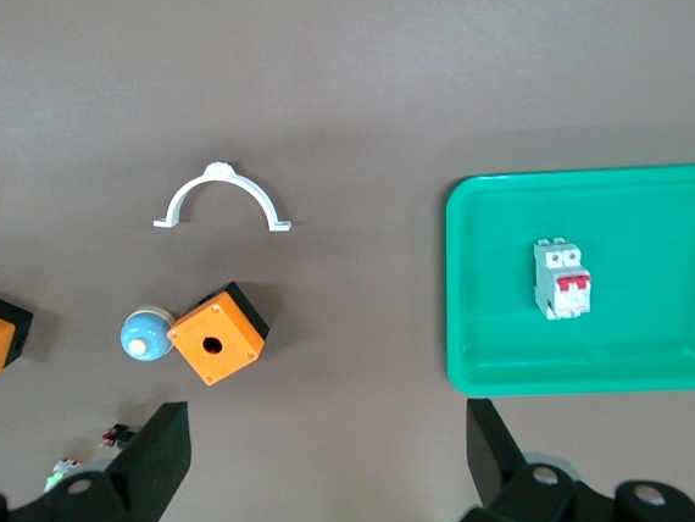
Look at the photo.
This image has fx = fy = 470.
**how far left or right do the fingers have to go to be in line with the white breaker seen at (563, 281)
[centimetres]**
21.9 cm to the right

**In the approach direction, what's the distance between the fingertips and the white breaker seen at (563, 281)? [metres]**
0.305 m

